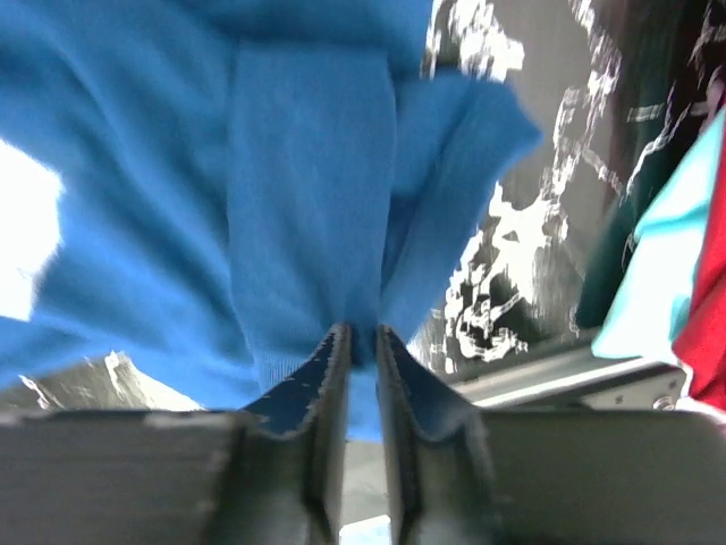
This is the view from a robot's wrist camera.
the spot at pixel <133, 261> camera distance = 15.3 centimetres
camera distance the spot at pixel <224, 407> minus the spot at pixel <180, 229> = 5.4 centimetres
the spot at pixel <100, 100> distance to camera = 13.0 centimetres
d(the spot at pixel <84, 229>, the spot at pixel <304, 225>) = 7.3 centimetres
the spot at pixel <304, 225> depth value = 14.7 centimetres
